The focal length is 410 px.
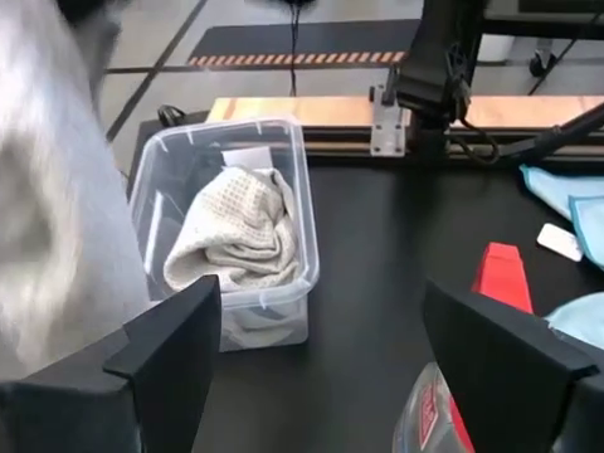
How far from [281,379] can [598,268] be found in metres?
0.391

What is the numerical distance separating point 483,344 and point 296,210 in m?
0.372

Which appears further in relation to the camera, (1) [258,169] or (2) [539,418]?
(1) [258,169]

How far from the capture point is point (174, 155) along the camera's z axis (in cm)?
53.3

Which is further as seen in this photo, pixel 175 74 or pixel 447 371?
pixel 175 74

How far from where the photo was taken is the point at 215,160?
0.542m

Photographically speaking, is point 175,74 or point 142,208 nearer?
point 142,208

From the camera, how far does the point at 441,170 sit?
0.616 meters

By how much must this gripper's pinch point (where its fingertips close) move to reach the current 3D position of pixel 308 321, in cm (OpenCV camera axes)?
(0.2, 9.3, 37.6)

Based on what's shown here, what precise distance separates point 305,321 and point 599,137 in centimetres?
50.0

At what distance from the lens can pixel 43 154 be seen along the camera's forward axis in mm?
90

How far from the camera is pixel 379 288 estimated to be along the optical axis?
0.504 m

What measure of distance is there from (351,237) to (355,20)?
8.625ft

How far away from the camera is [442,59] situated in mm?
497

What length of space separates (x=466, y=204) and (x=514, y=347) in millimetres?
533

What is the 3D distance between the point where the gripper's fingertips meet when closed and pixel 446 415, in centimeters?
16.6

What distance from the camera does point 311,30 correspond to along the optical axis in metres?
2.763

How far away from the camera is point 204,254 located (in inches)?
17.59

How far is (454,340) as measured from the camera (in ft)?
0.306

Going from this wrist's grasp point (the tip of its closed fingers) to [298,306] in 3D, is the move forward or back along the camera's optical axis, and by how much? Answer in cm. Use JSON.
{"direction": "forward", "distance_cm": 30.5}

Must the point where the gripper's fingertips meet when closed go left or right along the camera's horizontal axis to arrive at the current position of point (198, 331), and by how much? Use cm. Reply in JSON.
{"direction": "left", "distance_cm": 2.8}

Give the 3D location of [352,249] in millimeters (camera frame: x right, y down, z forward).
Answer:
(67, 31, 543)

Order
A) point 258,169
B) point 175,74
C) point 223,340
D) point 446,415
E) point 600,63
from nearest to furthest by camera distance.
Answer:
point 446,415 < point 223,340 < point 258,169 < point 600,63 < point 175,74

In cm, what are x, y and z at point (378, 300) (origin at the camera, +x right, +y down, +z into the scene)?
(9.1, 8.9, 49.4)

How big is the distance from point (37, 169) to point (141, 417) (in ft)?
0.207

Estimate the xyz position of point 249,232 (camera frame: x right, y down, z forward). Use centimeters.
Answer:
(-5.8, 0.6, 45.2)

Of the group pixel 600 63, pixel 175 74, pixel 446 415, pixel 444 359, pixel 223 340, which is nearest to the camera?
pixel 444 359
